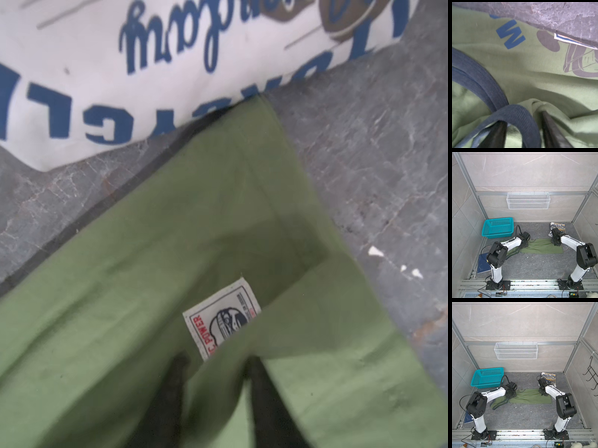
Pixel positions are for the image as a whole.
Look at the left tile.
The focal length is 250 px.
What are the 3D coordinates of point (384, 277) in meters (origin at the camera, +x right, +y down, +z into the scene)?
(0.088, 0.028, 0.140)

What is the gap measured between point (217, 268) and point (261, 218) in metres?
0.035

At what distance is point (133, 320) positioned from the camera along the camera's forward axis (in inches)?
5.51

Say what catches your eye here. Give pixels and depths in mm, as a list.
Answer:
- white label (224, 314): 139 mm

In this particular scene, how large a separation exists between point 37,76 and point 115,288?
0.098 meters

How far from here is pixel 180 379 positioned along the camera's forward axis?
3.09 inches

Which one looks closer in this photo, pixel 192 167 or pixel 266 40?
pixel 266 40

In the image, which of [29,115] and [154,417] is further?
[29,115]

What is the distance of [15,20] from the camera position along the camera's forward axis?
0.297ft

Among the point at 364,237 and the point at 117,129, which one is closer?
the point at 117,129

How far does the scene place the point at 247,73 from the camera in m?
0.105

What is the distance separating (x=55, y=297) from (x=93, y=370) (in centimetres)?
4.3

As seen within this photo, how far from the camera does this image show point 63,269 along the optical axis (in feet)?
0.449

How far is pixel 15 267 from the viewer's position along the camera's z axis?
0.496 feet

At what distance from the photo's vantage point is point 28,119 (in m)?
0.097

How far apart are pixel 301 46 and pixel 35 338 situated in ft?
0.624

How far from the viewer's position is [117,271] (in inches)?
5.50

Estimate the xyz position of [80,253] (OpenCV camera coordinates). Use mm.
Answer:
(-79, 15, 137)
